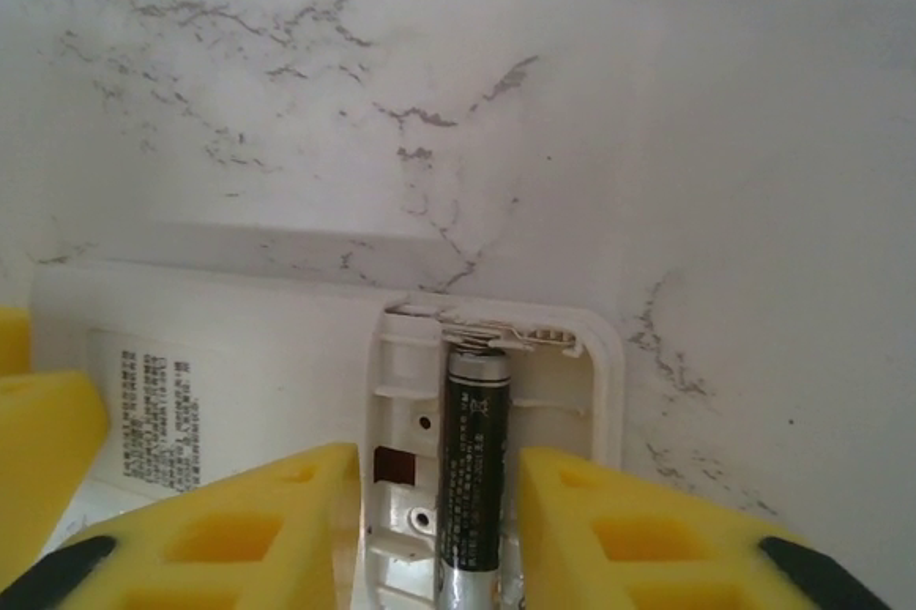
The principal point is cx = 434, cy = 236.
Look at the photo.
How far is the battery from the fingertips along the camera's axes (x right, y forward, z up)? Express x, y, z in centimeters as the signed offset from the fingertips to it. -> (0.6, 0.1, 0.1)
Locate the white remote relative to the gripper fingertips. Express the answer as x, y, z in centimeters on the camera axes x right, y forward, z up. -> (-3.7, 1.8, 1.7)
